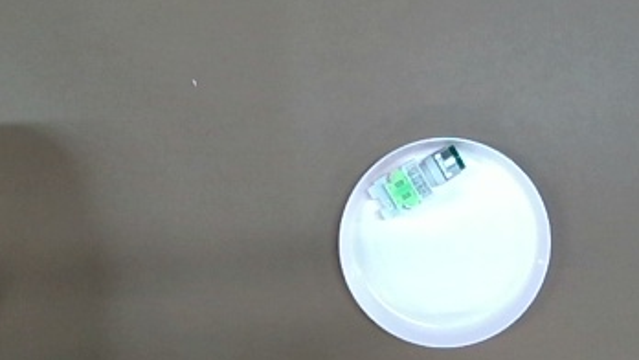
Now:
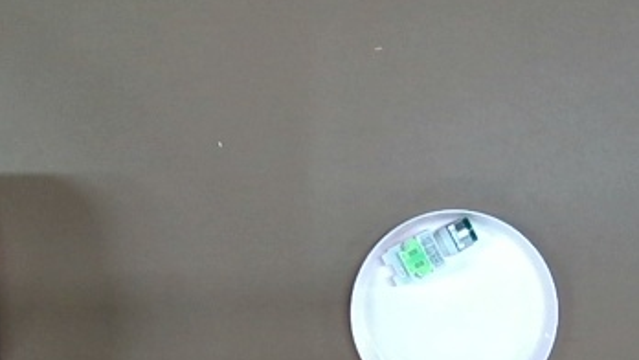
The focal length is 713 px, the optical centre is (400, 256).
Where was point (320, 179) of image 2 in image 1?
[300, 113]
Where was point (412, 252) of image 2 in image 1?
[398, 183]
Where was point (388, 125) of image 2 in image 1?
[367, 53]
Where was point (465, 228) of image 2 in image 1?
[452, 156]
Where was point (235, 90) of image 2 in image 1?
[207, 25]
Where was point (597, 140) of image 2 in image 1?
[585, 58]
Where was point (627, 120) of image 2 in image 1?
[615, 35]
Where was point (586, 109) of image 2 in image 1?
[573, 25]
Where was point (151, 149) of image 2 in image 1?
[124, 91]
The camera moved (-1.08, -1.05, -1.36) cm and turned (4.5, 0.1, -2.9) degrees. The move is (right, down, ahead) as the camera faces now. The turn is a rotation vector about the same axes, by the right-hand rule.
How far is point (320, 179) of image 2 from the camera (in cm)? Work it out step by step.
Match in image 1: (300, 113)
Lens distortion: small
Without the rotation = (300, 113) rotated by (-4.5, -0.1, 2.9) degrees = (306, 166)
Shift in x = 306 − 320 = -14 px
Pixels from centre = 306 − 400 = -94 px
Depth = (focal length × move right − pixels from centre × move ahead) ÷ shift = (713 × (-1.08) − (-94) × (-1.36)) ÷ (-14) = (-770.04 − 127.84) ÷ (-14) = -897.88 ÷ (-14) = 64.1 cm
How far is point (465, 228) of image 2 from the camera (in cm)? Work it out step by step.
Match in image 1: (452, 156)
Lens distortion: small
Without the rotation = (452, 156) rotated by (-4.5, -0.1, 2.9) degrees = (454, 215)
Shift in y = 215 − 228 = -13 px
Pixels from centre = 215 − 256 = -41 px
Depth = (focal length × move down − pixels from centre × move ahead) ÷ shift = (713 × (-1.05) − (-41) × (-1.36)) ÷ (-13) = (-748.65 − 55.76) ÷ (-13) = -804.41 ÷ (-13) = 61.9 cm
